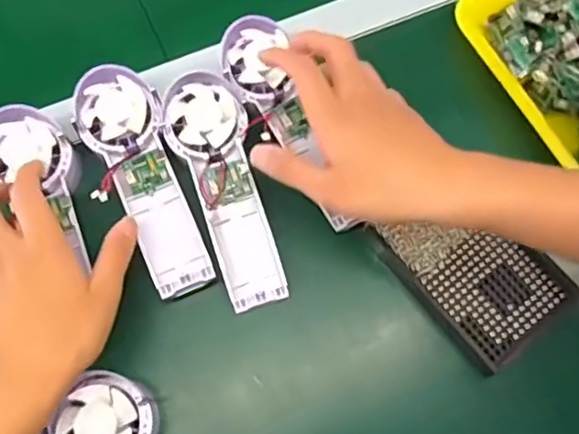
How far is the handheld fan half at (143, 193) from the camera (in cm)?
45.6
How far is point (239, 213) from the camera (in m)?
0.450
